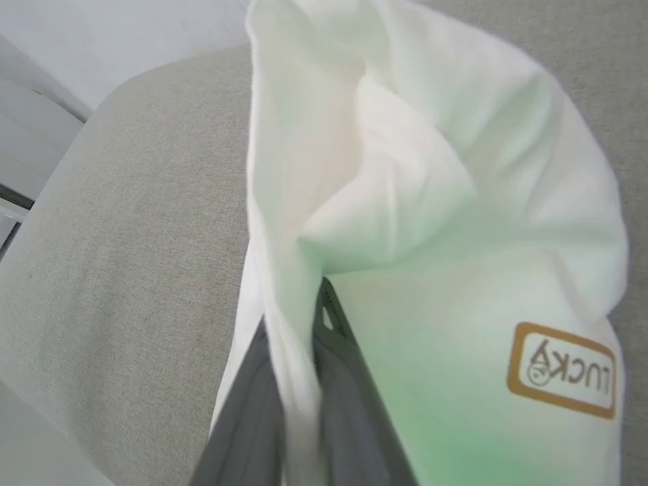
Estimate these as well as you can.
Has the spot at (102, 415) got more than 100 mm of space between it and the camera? yes
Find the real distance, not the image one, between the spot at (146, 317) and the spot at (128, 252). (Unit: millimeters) roughly 85 mm
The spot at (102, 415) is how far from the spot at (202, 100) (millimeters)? roughly 345 mm
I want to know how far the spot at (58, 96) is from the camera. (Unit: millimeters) roughly 799 mm
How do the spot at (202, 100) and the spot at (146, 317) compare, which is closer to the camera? the spot at (146, 317)
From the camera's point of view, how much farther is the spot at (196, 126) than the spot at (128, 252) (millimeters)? roughly 68 mm
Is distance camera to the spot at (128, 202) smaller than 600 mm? yes
